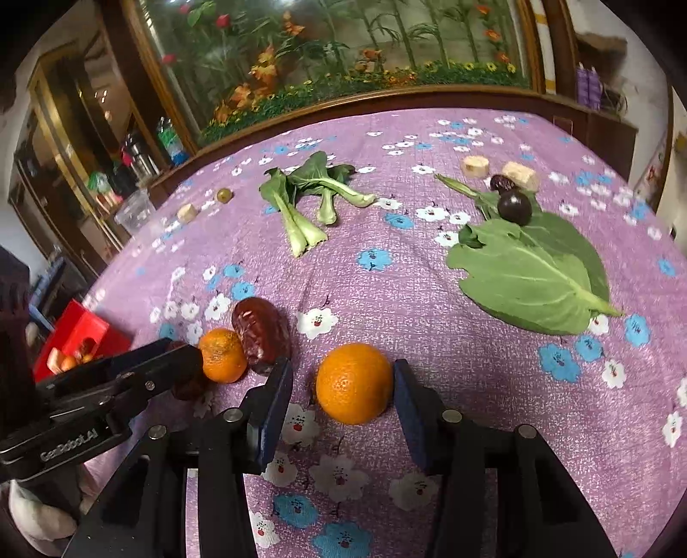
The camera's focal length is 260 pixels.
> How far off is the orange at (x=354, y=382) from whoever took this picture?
99 mm
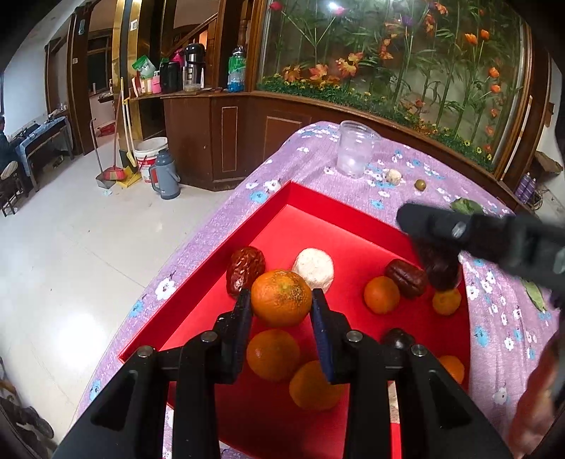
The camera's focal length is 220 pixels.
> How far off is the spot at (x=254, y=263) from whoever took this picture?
164 mm
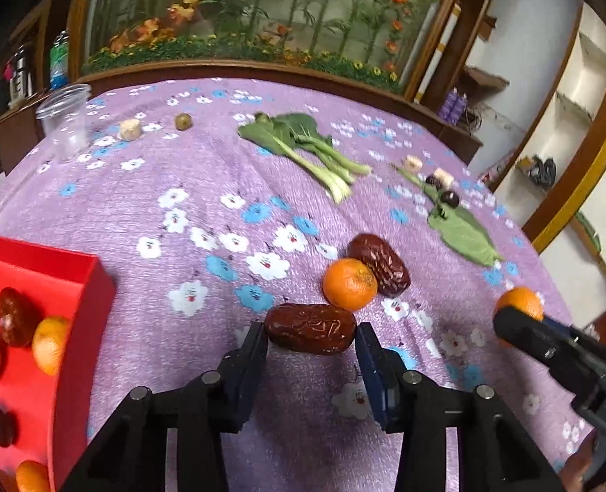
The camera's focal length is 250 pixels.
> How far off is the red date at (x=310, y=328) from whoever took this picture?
114 mm
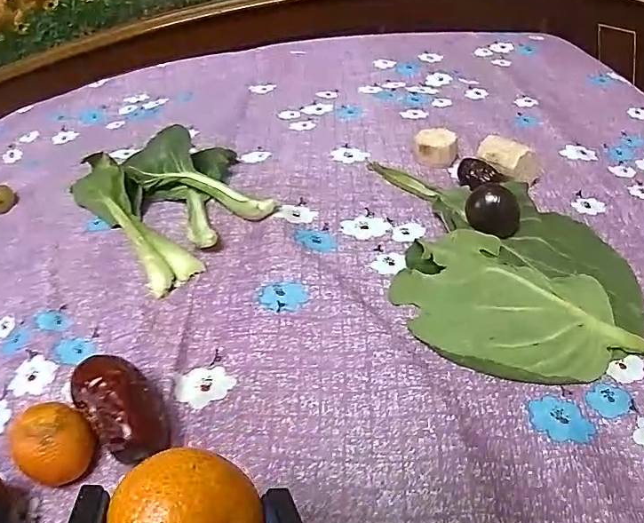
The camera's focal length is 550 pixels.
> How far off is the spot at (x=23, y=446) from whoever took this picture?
169 mm
